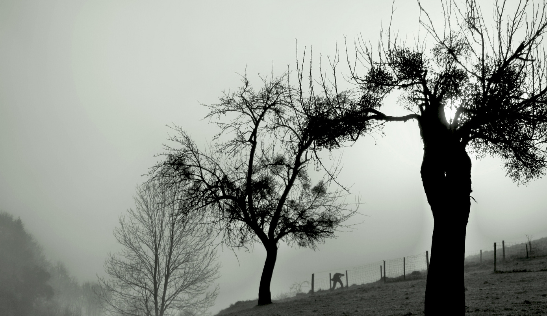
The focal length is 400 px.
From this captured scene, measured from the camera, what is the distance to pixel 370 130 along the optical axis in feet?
27.7

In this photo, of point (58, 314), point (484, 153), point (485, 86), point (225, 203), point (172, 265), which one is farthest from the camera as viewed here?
point (58, 314)

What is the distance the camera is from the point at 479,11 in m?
6.96

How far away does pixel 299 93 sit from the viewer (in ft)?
25.9

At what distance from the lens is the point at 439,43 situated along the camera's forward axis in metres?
7.89

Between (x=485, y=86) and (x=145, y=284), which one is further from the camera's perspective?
(x=145, y=284)

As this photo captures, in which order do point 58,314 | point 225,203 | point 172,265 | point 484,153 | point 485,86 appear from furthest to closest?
point 58,314 → point 172,265 → point 225,203 → point 484,153 → point 485,86

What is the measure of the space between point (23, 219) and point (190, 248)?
15.6 m

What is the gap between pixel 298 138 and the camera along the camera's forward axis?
9.48 m

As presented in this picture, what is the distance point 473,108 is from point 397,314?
6.55 metres

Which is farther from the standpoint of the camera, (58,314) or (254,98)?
(58,314)

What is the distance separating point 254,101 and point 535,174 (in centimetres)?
1268

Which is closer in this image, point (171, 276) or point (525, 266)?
point (525, 266)

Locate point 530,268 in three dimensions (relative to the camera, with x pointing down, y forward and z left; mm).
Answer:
(5706, 19544, -13276)

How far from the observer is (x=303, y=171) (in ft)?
63.9

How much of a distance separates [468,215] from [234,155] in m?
13.0

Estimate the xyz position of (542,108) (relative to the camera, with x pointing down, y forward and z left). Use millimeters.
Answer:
(-892, 6912, -4876)

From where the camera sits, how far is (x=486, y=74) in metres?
6.86

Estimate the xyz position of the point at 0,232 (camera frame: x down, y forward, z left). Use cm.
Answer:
(639, 3605, 2328)

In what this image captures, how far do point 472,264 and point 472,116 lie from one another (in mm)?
23087

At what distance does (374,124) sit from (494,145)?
2.68m

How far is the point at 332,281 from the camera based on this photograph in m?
25.6

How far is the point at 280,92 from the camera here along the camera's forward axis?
719 inches
